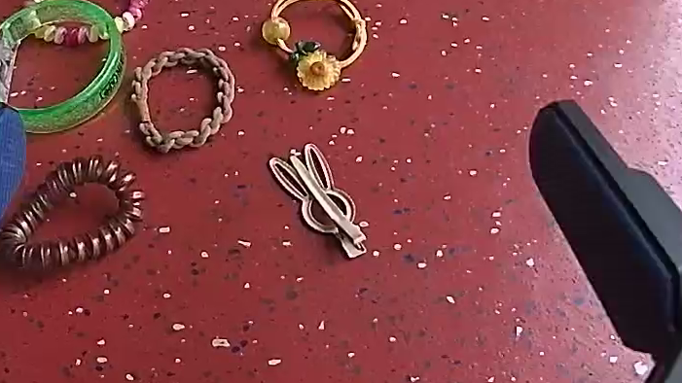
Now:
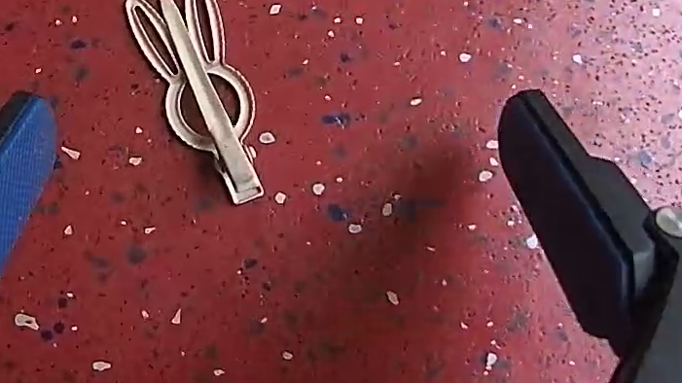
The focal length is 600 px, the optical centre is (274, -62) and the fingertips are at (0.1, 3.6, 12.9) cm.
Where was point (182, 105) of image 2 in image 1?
[311, 211]
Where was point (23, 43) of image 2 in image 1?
[203, 188]
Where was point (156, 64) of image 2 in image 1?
[292, 192]
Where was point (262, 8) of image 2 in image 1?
[350, 159]
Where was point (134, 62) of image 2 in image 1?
[278, 192]
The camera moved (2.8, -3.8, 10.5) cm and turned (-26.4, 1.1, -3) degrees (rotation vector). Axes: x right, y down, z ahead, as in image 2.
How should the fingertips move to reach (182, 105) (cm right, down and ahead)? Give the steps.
Same point in image 1: (311, 211)
Lens distortion: too large to triangulate
Depth ≈ 13.1 cm
Right of the camera ≈ -2.1 cm
Down from the camera ≈ 3.8 cm
Offset = (right, down, depth) - fingertips = (-2.1, 3.8, 13.1) - (0.1, 3.6, 12.9) = (-2.2, 0.2, 0.2) cm
Would closing now pinch that exact spot? maybe
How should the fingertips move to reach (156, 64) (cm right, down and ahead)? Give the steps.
Same point in image 1: (292, 192)
Lens distortion: too large to triangulate
Depth ≈ 13.6 cm
Right of the camera = (x - centre x) · depth / focal length = (156 - 274) · 13.6 / 600 = -2.7 cm
Down from the camera = (y - centre y) · depth / focal length = (64 - (-62)) · 13.6 / 600 = 2.9 cm
Offset = (right, down, depth) - fingertips = (-2.7, 2.9, 13.6) - (0.1, 3.6, 12.9) = (-2.8, -0.7, 0.7) cm
Would closing now pinch that exact spot? maybe
